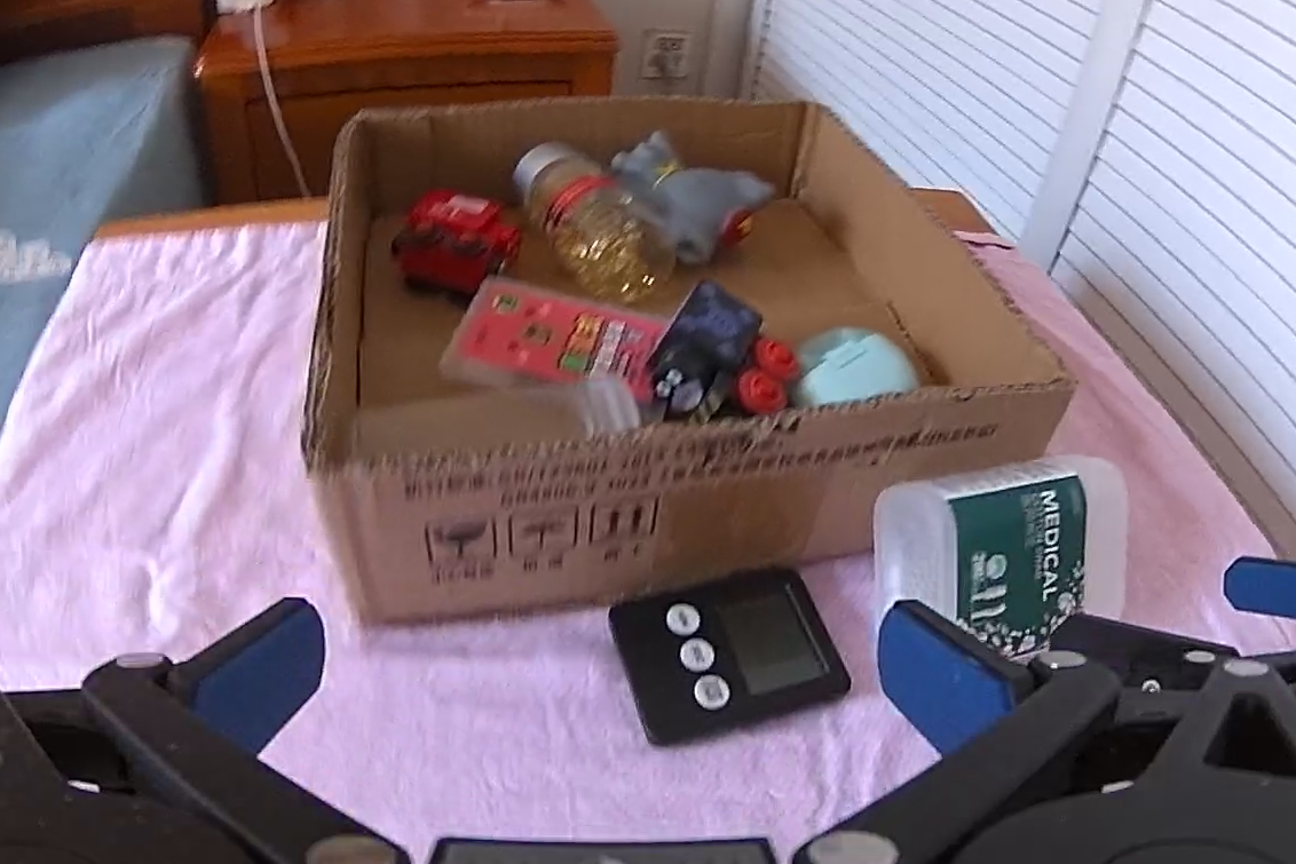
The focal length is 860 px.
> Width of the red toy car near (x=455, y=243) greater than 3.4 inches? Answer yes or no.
no
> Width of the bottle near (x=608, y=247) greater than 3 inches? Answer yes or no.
no
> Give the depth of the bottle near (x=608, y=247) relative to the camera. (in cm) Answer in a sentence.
Relative to the camera, the bottle near (x=608, y=247) sits at a depth of 36.6 centimeters.
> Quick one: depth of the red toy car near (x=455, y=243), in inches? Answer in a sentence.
Relative to the camera, the red toy car near (x=455, y=243) sits at a depth of 14.4 inches.
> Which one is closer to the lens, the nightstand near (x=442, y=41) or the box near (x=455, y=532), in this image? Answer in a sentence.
Comparing the nightstand near (x=442, y=41) and the box near (x=455, y=532), the smaller distance from the camera belongs to the box.
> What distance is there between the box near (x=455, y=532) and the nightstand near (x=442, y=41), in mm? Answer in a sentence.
Going straight from the box near (x=455, y=532) to the nightstand near (x=442, y=41) covers 774 millimeters.
